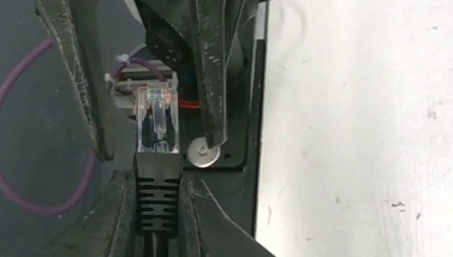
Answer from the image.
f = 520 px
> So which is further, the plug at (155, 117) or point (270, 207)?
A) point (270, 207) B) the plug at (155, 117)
A
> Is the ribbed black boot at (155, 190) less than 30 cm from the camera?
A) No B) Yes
B
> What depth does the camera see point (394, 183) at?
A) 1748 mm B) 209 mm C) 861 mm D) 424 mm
D
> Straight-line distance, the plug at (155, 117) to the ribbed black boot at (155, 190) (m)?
0.021 m.
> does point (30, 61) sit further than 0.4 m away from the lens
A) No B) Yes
B
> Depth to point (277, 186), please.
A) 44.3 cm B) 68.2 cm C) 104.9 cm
A
